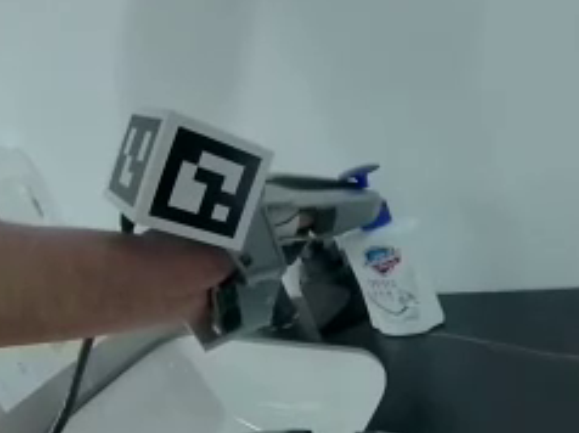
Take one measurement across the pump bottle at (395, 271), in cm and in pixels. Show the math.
Physical span ≈ 5.9 cm
Edges: (361, 285), (418, 263)
Span in pixels = sqrt((418 - 361)^2 + (285 - 263)^2) = 61 px
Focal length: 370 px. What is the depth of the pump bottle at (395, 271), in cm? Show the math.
Distance = focal length * physical span / span in pixels = 370 * 5.9 / 61 = 35.8 cm
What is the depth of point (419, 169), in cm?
37.3
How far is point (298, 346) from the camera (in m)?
0.42
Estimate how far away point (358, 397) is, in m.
0.38
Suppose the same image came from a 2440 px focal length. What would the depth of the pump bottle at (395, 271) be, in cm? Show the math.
Distance = focal length * physical span / span in pixels = 2440 * 5.9 / 61 = 236.0 cm
